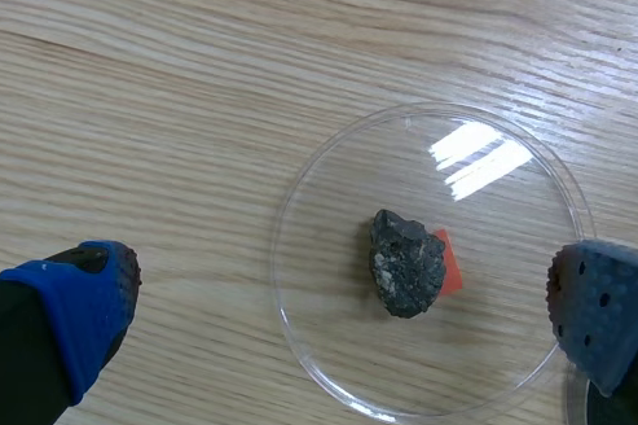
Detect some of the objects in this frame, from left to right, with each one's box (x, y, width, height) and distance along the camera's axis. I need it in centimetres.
- clear petri dish: [272, 104, 322, 321], 15.8 cm
- dark gray rock: [370, 210, 76, 109], 13.9 cm

